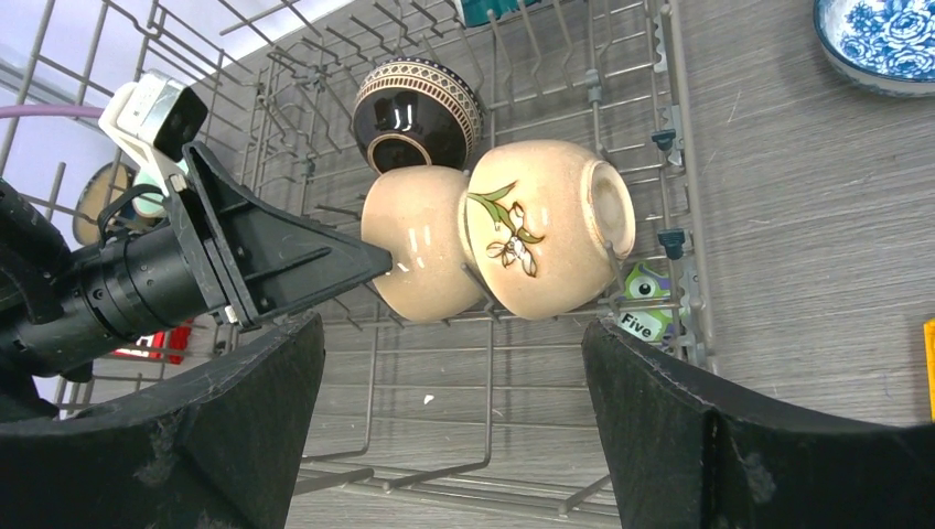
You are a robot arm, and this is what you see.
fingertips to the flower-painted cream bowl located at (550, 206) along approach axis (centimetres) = 11
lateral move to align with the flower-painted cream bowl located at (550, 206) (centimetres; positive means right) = 5
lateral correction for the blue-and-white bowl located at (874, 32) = right
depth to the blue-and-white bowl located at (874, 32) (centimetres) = 32
